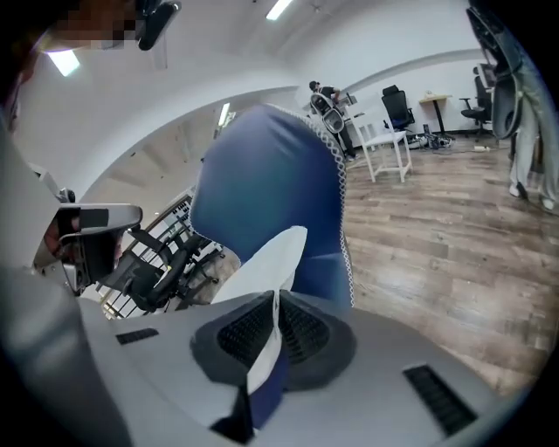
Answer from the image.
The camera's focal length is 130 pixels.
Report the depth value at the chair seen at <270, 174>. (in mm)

258 mm

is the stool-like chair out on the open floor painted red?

no, it's white

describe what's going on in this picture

a gripper's wide-angle camera looks at a blue fabric object with patterned edging up close, in a bright room with wood-look flooring and some office furniture.

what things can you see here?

gripper, blue padded item, chairs, small table, wood floor

